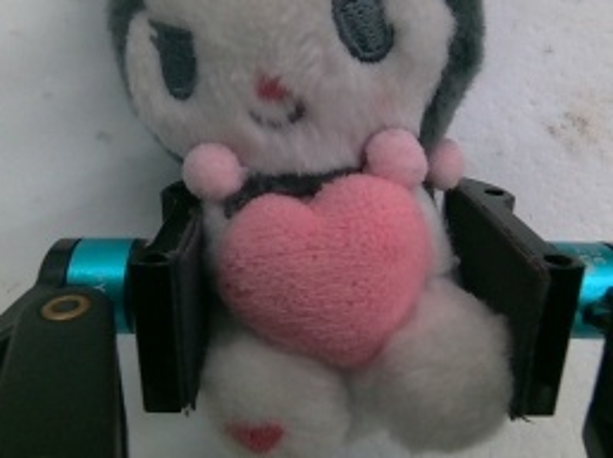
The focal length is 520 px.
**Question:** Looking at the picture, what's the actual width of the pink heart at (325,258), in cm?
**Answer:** 2.4 cm.

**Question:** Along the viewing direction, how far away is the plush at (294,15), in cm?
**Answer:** 6.8 cm.

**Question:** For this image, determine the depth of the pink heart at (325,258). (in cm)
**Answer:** 6.1 cm.

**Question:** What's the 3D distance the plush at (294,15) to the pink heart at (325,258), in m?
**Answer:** 0.032 m.

